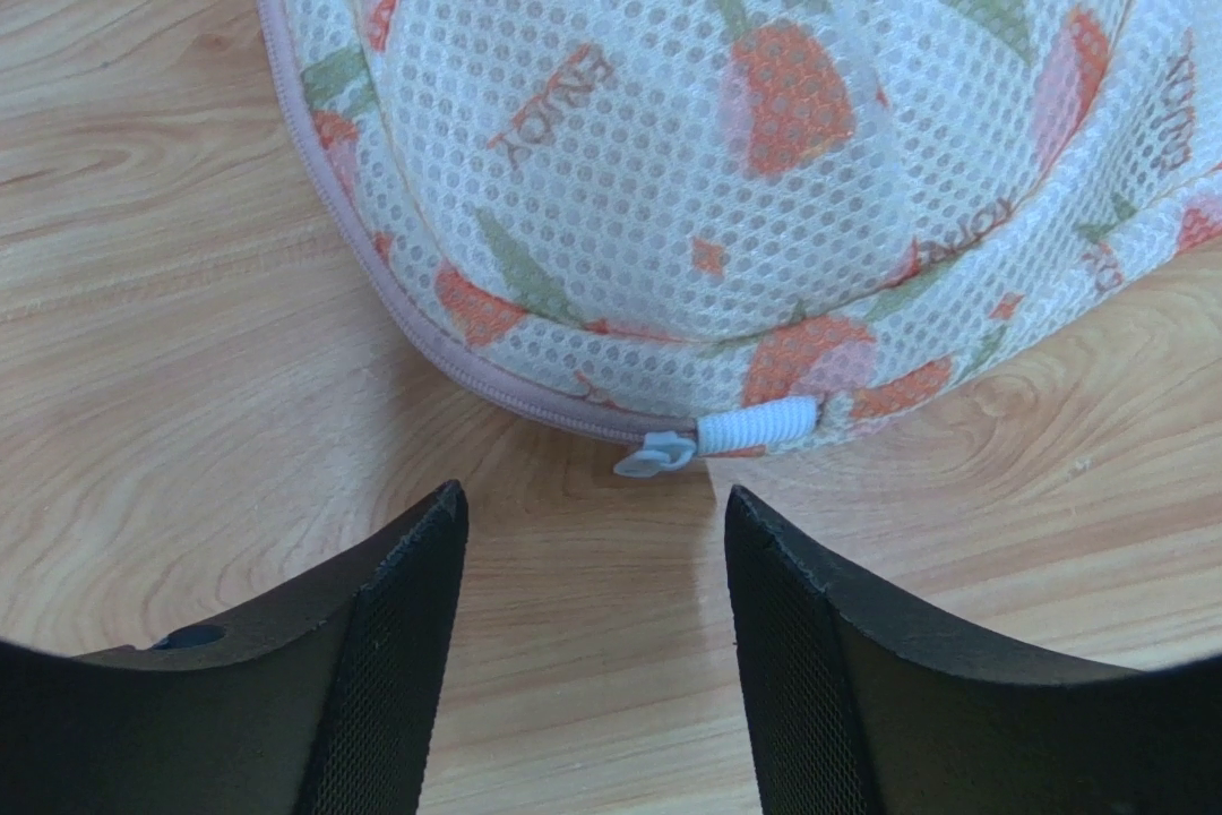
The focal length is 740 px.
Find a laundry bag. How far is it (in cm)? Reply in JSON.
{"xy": [719, 216], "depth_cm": 11.7}
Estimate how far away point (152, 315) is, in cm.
14.4
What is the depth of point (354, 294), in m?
0.15
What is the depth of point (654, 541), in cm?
15.9
